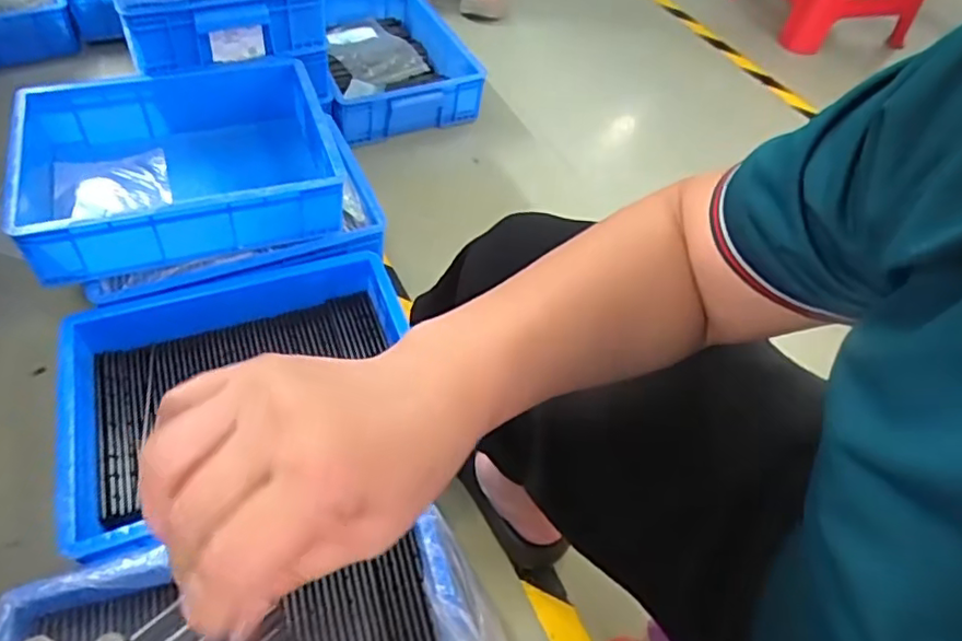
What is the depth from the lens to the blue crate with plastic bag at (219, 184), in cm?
90.3
